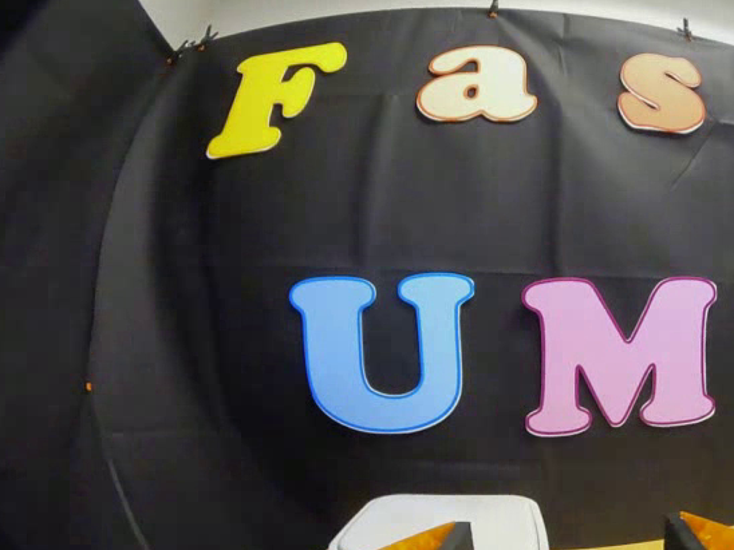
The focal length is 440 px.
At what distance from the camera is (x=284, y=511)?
806 mm

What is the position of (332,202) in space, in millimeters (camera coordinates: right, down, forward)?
(-73, -154, 823)

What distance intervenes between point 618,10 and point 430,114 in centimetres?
67.4

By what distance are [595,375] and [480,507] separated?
0.36 meters

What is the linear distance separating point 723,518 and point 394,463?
2.264 ft

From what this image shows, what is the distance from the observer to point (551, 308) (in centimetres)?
67.1

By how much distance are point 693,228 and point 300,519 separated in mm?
1053

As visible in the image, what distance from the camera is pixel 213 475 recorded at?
0.85 m

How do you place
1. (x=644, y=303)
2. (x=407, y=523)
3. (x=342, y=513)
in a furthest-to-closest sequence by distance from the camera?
1. (x=342, y=513)
2. (x=644, y=303)
3. (x=407, y=523)

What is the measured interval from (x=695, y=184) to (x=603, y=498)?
726mm

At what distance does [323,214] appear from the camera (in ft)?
2.71

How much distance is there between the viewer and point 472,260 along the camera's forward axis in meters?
0.73

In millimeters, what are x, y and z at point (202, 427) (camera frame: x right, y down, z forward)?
(-407, 353, 871)

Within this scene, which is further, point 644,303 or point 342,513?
point 342,513

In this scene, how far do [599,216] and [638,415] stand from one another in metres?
0.42

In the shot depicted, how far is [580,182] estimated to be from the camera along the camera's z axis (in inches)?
27.24

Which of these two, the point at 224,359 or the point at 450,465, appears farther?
the point at 224,359

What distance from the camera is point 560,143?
71.0 centimetres

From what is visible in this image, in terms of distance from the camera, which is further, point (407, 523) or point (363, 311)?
point (363, 311)

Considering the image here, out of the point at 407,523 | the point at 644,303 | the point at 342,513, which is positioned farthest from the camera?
the point at 342,513

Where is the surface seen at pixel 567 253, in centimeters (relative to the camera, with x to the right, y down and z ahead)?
(34.3, -4.6, 68.1)

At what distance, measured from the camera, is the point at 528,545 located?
0.979ft

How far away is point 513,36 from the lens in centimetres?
79.5
